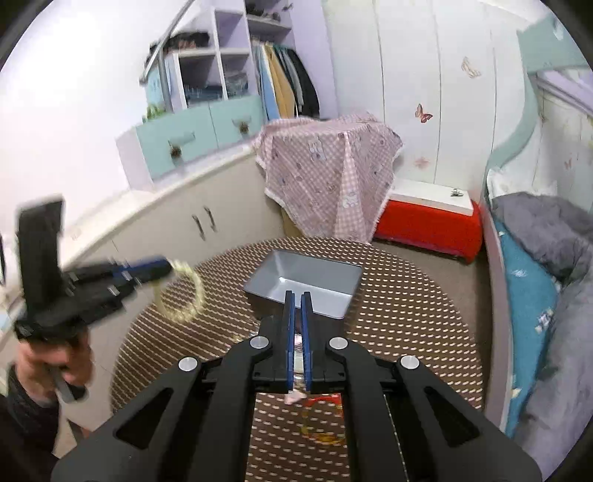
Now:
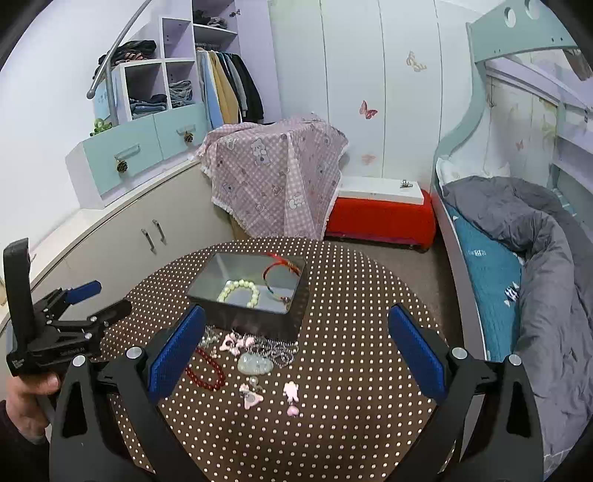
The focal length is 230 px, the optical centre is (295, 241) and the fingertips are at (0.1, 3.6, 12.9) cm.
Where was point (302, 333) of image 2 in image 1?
[351, 338]
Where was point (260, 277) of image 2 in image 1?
[315, 279]
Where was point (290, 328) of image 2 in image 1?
[342, 333]
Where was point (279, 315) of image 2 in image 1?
[334, 319]
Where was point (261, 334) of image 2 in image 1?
[314, 337]
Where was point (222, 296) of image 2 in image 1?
[276, 293]
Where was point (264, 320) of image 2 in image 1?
[318, 324]
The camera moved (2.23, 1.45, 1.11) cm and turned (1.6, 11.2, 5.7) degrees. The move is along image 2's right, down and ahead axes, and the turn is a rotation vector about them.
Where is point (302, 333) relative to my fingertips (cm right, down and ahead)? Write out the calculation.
In image 1: (351, 338)
Lens distortion: too large to triangulate
Depth ~ 28.4 cm
Right of the camera ~ 1.0 cm
Down from the camera ~ 12.0 cm
Offset = (right, down, depth) - fingertips = (1.0, 12.0, 28.4) - (0.1, 3.6, 12.9) = (0.9, 8.4, 15.5) cm
Would the fingertips close on that exact spot? no
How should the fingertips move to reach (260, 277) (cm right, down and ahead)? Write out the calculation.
In image 1: (315, 279)
Lens distortion: too large to triangulate
Depth ~ 34.6 cm
Right of the camera ~ -5.4 cm
Down from the camera ~ 5.5 cm
Offset = (right, down, depth) - fingertips = (-5.4, 5.5, 34.6) - (0.1, 3.6, 12.9) = (-5.5, 1.9, 21.7) cm
Would the fingertips close on that exact spot? no
